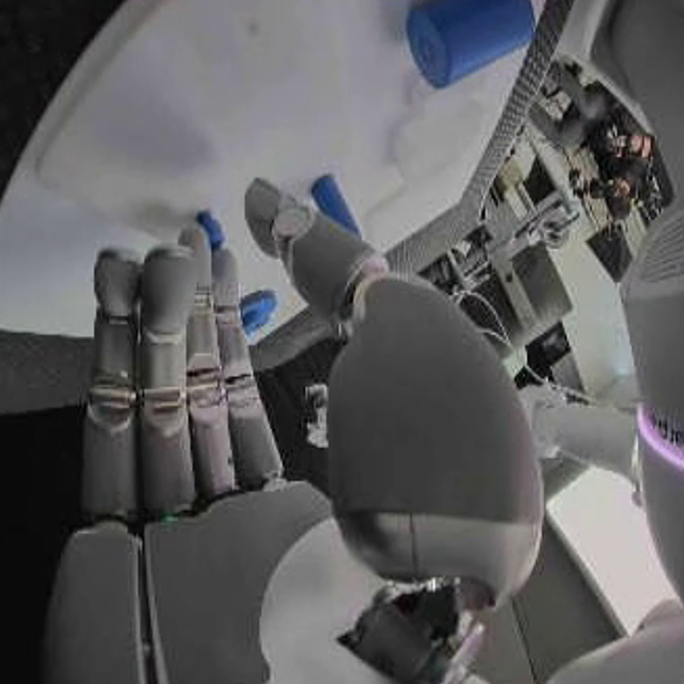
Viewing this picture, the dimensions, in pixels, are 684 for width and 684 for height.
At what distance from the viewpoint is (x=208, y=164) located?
10.6 centimetres

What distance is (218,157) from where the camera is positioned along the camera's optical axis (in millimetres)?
107

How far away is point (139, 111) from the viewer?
0.214 feet

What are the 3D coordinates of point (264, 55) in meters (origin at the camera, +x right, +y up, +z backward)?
(-0.025, 0.084, -0.079)

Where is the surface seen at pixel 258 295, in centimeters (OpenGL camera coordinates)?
(-8.1, 3.6, -26.3)

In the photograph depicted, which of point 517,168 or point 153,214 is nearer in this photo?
point 153,214

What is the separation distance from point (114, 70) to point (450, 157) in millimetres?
258

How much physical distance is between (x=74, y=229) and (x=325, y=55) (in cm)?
13.0

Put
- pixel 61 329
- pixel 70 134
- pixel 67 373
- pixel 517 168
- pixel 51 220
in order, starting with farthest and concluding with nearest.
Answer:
pixel 517 168 → pixel 67 373 → pixel 61 329 → pixel 51 220 → pixel 70 134

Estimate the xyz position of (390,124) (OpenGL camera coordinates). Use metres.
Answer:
(0.033, 0.105, -0.153)

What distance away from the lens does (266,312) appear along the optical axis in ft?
0.949

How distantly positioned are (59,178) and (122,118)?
0.031 meters

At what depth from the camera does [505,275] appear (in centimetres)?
118.2

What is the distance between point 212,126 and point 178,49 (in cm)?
3.3

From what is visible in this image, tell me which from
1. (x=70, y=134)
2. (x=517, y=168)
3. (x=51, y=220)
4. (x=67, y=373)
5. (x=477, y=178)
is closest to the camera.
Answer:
(x=70, y=134)

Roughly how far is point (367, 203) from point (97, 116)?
0.199 metres

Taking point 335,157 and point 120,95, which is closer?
point 120,95

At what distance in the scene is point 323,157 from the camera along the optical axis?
14.9cm

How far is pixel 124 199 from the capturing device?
3.51 inches

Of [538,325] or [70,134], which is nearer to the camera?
[70,134]

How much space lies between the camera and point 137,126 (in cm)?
6.9

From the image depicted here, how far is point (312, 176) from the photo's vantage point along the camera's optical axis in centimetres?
15.8

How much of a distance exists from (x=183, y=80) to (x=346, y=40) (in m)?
0.068
